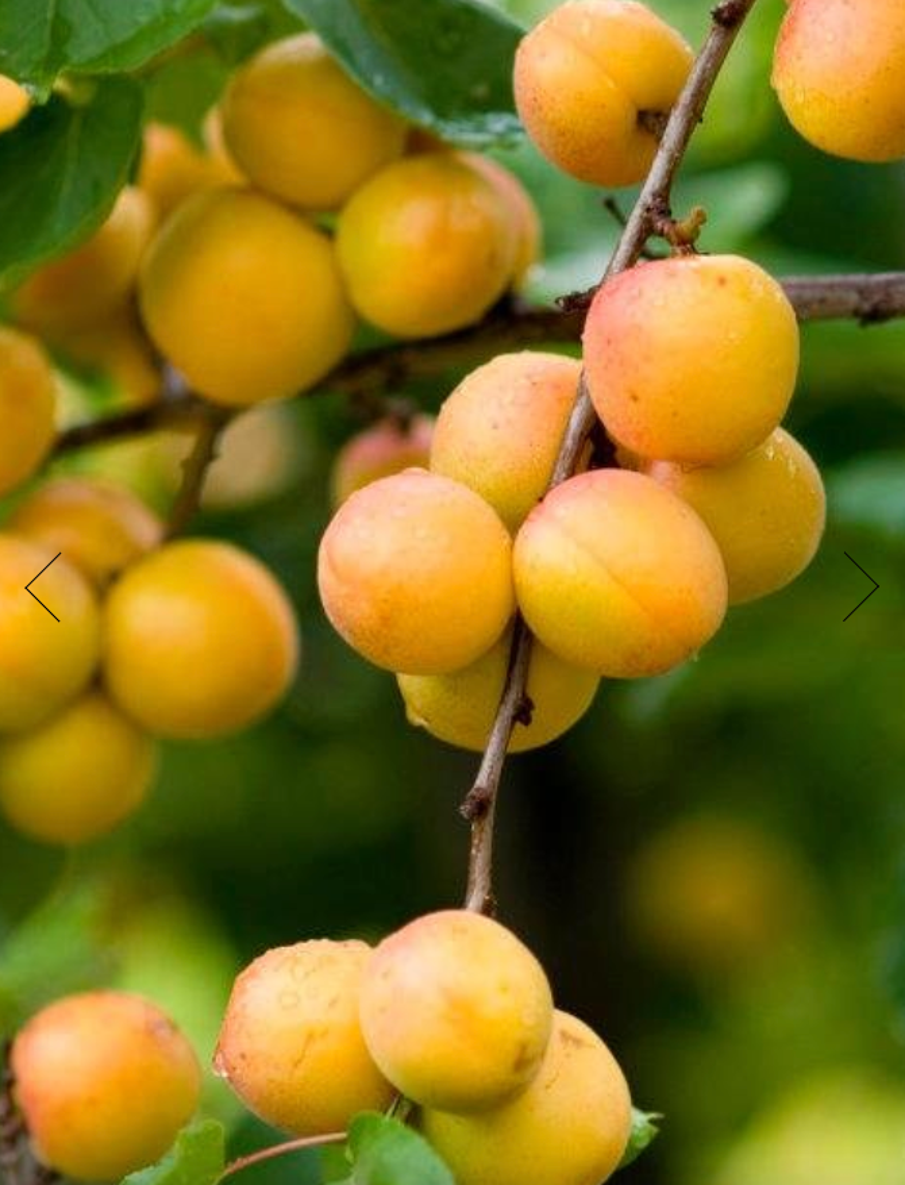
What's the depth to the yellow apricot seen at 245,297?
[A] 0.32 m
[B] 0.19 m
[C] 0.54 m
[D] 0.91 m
[D]
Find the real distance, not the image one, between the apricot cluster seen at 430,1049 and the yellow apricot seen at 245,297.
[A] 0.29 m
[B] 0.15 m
[A]
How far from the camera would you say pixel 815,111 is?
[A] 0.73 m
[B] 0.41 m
[A]
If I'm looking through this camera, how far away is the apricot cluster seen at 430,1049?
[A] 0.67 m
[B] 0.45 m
[A]
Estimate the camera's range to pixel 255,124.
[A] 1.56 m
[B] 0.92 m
[B]
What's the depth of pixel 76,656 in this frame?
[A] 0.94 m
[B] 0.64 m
[A]
